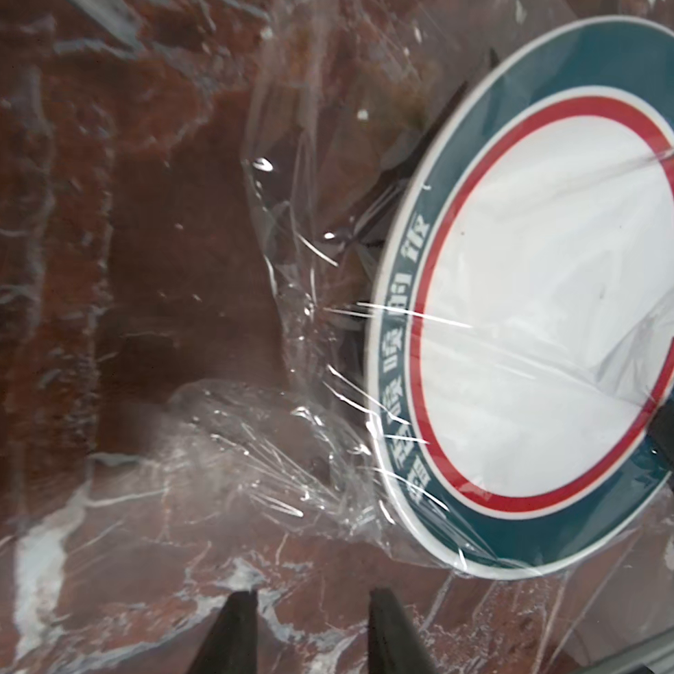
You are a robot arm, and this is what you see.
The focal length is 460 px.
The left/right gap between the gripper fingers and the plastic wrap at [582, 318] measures 0.110 metres to the right.
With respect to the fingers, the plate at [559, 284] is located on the right.
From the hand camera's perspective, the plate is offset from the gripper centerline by 0.031 metres up.
